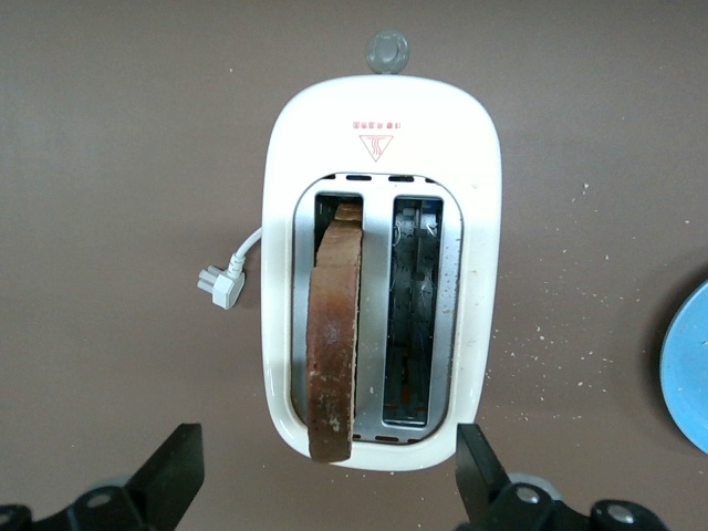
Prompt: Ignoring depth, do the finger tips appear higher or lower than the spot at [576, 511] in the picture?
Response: higher

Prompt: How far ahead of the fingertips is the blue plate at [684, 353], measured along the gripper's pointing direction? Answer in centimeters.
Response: 20

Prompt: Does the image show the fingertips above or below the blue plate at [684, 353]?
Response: below

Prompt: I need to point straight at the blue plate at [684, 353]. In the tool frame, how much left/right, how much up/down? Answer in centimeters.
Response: 29 right, then 3 down

